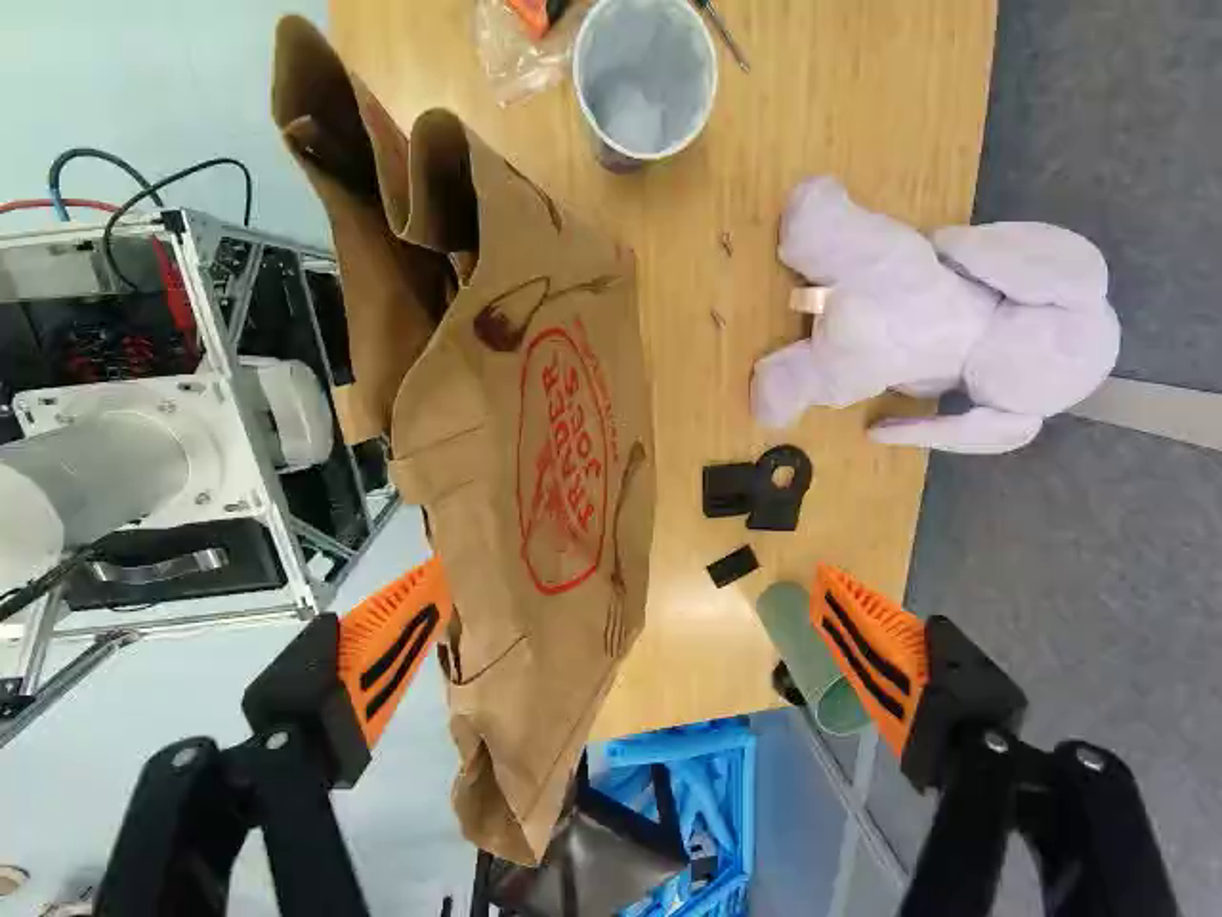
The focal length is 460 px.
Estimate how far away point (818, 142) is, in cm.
42.9
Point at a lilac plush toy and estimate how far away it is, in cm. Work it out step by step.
Pixel: (995, 310)
Opposite edges: (826, 306), (1114, 360)
Apparent size = sqrt((1114 - 826)^2 + (360 - 306)^2) = 293 px
True size ≈ 22.5 cm
Depth = focal length * true size / apparent size = 460 * 22.5 / 293 = 35.3 cm
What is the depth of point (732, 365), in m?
0.493
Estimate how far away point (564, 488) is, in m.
0.318
